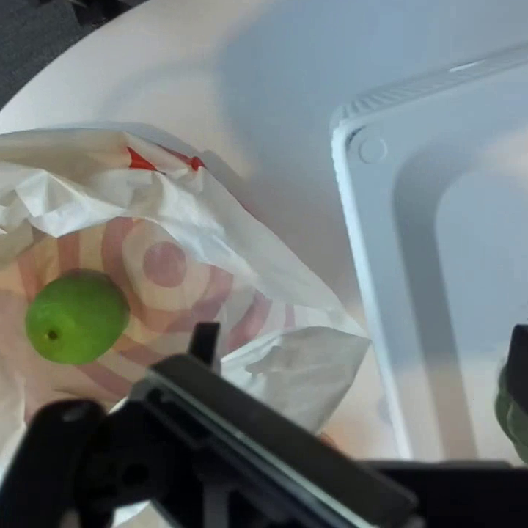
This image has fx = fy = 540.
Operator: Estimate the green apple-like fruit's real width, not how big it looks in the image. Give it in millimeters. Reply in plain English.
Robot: From the image, the width of the green apple-like fruit is estimated at 87 mm.
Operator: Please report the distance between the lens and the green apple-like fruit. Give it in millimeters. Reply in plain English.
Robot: From the lens, the green apple-like fruit is about 467 mm away.
